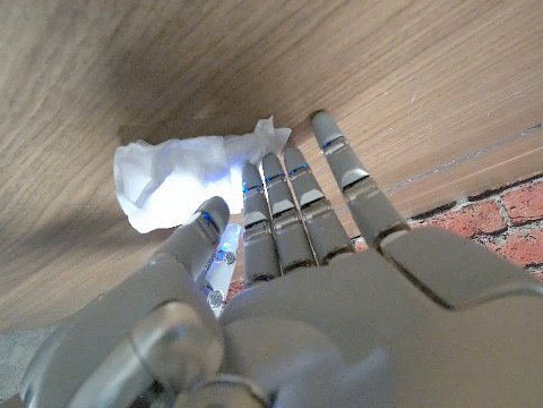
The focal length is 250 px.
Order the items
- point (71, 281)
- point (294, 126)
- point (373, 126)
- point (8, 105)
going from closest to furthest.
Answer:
point (8, 105)
point (294, 126)
point (373, 126)
point (71, 281)

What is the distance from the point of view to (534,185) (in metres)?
0.48

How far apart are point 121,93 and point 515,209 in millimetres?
645

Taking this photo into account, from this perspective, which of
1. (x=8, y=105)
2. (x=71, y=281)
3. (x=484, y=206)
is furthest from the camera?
(x=484, y=206)

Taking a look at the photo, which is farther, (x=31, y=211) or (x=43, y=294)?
(x=43, y=294)

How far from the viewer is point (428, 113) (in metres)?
0.20

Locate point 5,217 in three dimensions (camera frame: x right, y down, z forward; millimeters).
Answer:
(-192, 9, 174)

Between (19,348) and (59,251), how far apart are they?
2.113 feet

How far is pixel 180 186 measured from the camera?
0.16 meters

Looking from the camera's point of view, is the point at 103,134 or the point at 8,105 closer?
the point at 8,105

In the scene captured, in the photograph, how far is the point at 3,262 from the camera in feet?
0.79

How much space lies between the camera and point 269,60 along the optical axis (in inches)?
4.72

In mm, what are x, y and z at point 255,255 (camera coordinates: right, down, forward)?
(-7, 20, 103)

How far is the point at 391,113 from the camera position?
0.19m

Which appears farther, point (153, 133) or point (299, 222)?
point (153, 133)

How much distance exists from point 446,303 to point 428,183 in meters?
0.36

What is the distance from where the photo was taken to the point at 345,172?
0.362 feet

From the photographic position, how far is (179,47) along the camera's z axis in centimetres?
10.3

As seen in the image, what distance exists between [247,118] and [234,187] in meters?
0.04

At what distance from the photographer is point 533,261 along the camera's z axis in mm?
463

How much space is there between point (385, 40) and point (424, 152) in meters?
0.17

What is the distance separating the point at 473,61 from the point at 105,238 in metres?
0.33

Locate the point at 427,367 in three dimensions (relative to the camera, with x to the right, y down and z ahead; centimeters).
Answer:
(2.9, 2.8, 4.8)
